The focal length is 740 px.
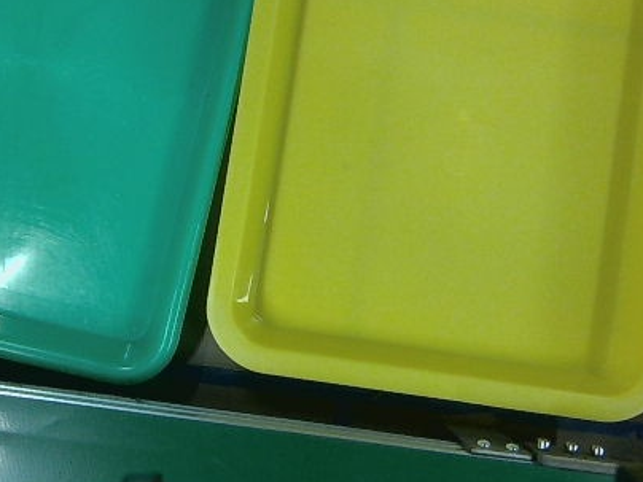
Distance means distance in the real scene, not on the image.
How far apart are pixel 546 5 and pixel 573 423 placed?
0.254 meters

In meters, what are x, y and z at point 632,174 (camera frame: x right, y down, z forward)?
(0.188, -0.040, 0.444)

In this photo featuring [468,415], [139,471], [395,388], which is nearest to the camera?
[139,471]

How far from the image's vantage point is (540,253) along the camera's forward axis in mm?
444

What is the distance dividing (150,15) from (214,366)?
21.3cm

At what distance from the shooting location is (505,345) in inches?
17.39

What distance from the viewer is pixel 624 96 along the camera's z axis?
0.448m

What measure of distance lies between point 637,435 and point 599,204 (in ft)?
0.460

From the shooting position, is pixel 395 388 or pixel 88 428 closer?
pixel 88 428

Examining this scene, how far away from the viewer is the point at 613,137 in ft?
1.468

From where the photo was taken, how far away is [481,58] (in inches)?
17.58

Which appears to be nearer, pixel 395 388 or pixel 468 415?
pixel 395 388

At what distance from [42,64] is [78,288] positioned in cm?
13.5

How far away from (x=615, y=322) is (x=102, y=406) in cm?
29.2

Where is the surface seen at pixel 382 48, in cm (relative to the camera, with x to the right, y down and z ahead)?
(3.7, -11.7, 44.5)

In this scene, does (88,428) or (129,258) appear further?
(129,258)

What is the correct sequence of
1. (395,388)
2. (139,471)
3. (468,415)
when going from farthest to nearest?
(468,415), (395,388), (139,471)

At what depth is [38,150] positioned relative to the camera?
437mm

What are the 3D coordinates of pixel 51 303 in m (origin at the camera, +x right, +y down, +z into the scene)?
(-0.157, 0.036, 0.435)

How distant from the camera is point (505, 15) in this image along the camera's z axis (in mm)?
448

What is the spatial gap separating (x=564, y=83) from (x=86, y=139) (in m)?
0.289

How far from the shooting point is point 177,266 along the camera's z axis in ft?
1.371

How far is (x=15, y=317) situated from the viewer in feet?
1.418
